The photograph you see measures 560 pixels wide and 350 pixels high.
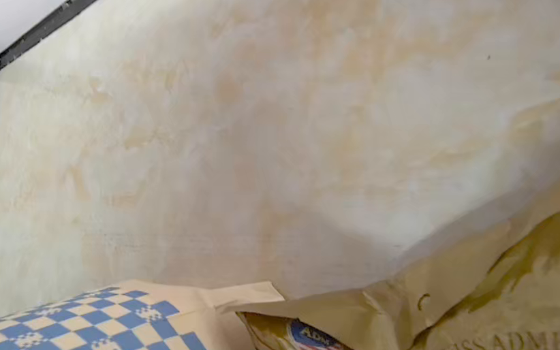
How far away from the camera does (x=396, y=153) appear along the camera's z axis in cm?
26.6

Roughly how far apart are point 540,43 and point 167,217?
0.27m

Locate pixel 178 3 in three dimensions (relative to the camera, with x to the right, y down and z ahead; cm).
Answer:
(-9.1, -14.3, 39.3)

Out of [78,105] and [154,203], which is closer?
[154,203]

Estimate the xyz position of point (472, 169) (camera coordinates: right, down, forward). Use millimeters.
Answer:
(86, -3, 244)

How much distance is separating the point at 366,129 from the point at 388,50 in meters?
0.04

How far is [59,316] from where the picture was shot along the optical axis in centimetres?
19.8

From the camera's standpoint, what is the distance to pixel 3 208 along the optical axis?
606 millimetres

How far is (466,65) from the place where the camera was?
250 millimetres

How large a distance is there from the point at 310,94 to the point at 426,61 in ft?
0.23

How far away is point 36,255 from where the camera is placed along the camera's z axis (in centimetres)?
52.4

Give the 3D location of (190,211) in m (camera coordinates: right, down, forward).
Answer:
(-0.074, 0.027, 0.361)

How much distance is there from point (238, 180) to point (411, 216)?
0.12 metres

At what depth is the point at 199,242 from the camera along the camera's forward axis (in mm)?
351

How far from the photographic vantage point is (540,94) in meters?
0.23

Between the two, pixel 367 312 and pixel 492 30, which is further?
pixel 492 30

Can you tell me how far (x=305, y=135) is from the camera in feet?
0.99

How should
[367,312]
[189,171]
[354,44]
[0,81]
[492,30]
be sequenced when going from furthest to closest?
[0,81]
[189,171]
[354,44]
[492,30]
[367,312]

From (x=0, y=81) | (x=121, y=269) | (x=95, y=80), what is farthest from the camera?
(x=0, y=81)

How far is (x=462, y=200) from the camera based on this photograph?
0.24 m

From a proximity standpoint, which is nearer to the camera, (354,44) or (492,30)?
(492,30)

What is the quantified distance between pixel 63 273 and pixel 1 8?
36.6 centimetres

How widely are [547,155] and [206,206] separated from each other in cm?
21.1
